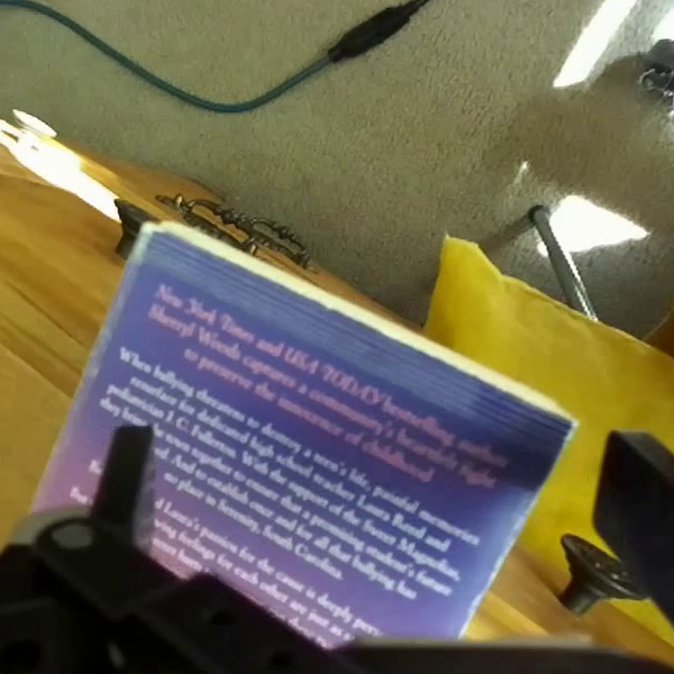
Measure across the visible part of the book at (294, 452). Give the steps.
Real size ~ 10.1 cm
Edges: (91, 356), (506, 554)
Apparent size = sqrt((506 - 91)**2 + (554 - 356)**2) = 460 px
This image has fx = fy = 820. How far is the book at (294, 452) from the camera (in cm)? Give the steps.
Distance = focal length * real size / apparent size = 820 * 10.1 / 460 = 18.0 cm
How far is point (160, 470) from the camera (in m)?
0.193
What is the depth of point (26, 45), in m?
1.106
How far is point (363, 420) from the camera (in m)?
0.176
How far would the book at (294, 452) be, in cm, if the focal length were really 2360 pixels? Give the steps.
Distance = focal length * real size / apparent size = 2360 * 10.1 / 460 = 51.8 cm
